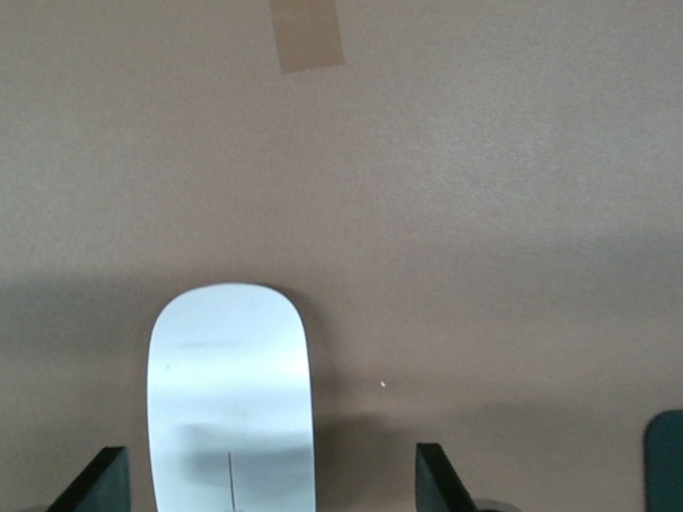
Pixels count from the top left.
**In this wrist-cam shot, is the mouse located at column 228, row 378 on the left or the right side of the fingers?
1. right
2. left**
2

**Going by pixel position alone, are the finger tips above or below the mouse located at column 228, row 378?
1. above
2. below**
2

